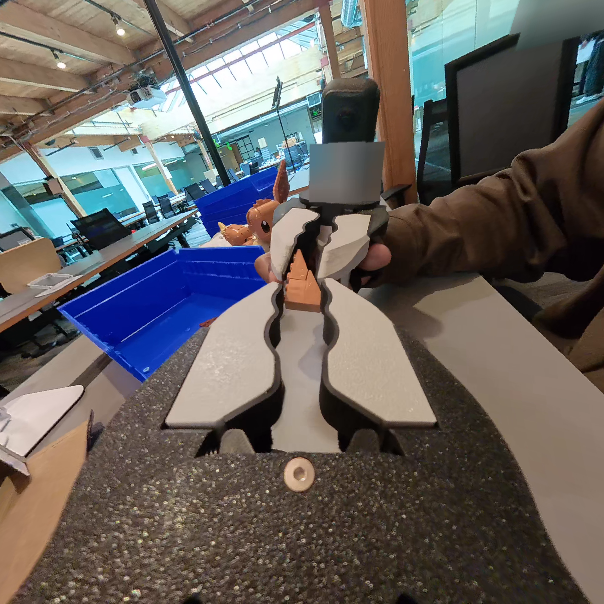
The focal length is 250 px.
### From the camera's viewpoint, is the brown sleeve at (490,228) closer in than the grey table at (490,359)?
no

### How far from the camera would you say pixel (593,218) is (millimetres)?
273 millimetres

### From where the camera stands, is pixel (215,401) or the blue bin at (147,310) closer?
pixel (215,401)

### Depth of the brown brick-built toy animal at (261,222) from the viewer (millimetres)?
435 millimetres

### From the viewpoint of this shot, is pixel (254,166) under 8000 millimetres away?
yes

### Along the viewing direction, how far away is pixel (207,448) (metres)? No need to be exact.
0.06 metres

